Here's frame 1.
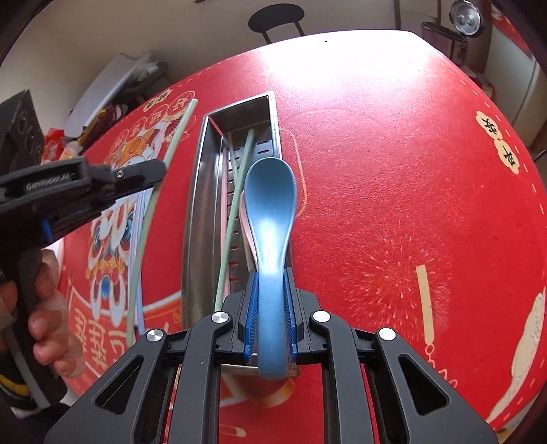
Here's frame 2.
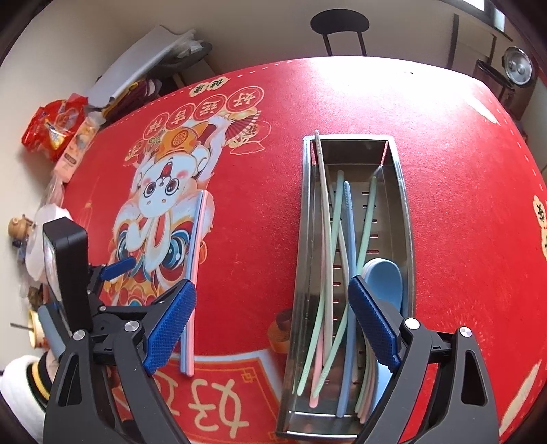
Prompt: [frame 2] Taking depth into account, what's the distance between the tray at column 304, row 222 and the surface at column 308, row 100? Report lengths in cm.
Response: 22.7

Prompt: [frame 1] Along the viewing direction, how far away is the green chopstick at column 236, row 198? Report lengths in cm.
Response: 22.3

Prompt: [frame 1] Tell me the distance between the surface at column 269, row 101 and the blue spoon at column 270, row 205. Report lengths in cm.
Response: 14.8

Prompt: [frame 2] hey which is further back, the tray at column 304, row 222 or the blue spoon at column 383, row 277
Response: tray

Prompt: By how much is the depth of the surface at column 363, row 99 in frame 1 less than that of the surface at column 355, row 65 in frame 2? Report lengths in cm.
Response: 7.5

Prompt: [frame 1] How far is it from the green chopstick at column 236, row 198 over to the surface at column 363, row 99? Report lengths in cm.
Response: 21.3

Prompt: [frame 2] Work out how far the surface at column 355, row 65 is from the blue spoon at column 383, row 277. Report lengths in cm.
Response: 39.7

